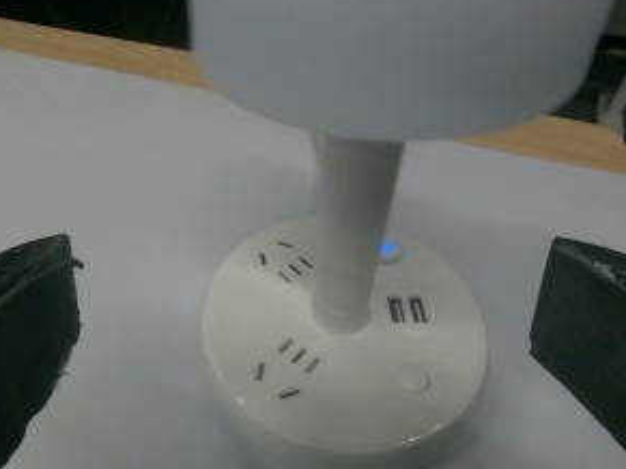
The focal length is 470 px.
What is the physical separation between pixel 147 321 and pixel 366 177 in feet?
0.460

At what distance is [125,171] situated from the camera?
0.301 metres

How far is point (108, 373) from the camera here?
7.92 inches

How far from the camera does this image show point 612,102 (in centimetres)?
143.2

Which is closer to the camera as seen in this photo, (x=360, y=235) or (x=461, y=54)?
(x=461, y=54)

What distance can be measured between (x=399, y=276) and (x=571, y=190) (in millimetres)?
166

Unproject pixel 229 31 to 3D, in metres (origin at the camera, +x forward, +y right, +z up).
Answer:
(0.099, -0.018, 0.044)

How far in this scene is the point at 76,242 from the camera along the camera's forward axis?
0.835 ft

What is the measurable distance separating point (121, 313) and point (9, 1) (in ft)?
4.756

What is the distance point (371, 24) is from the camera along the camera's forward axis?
88 millimetres

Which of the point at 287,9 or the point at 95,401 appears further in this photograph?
the point at 95,401

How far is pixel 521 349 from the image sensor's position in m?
0.230

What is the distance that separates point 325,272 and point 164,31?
1522 millimetres

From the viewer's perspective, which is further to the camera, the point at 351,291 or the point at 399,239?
the point at 399,239

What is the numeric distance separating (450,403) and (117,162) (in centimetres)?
25.1

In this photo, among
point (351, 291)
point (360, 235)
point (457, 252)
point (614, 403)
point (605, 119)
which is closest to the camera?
point (614, 403)

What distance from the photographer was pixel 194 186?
11.62 inches

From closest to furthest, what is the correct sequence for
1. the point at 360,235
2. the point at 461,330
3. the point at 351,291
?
the point at 360,235 < the point at 351,291 < the point at 461,330

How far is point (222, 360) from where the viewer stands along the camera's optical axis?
0.179 m

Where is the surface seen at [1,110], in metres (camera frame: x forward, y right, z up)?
(0.344, -0.249, 0.099)

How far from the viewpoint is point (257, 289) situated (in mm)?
204

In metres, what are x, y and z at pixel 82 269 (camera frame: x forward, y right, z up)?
(0.240, -0.125, -0.019)
